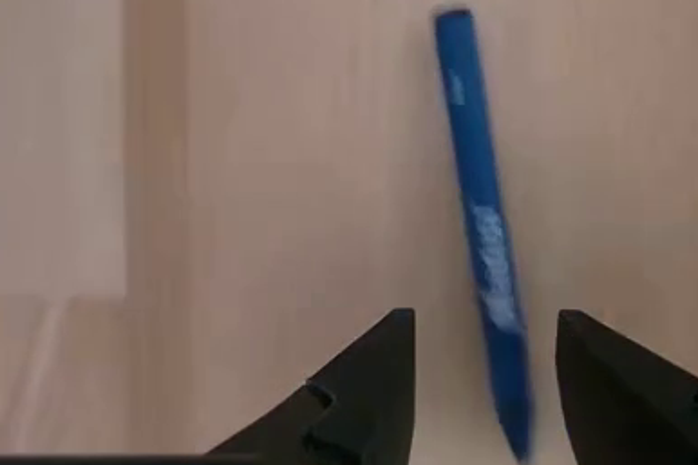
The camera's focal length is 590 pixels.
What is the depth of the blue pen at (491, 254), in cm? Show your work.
True size ≈ 8.8 cm
Edges: (452, 9), (525, 462)
Apparent size = sqrt((525 - 452)^2 + (462 - 9)^2) = 459 px
Depth = focal length * true size / apparent size = 590 * 8.8 / 459 = 11.3 cm
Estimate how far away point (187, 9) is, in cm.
11.7
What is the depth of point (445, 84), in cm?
11.1
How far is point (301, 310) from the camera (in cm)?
11.7
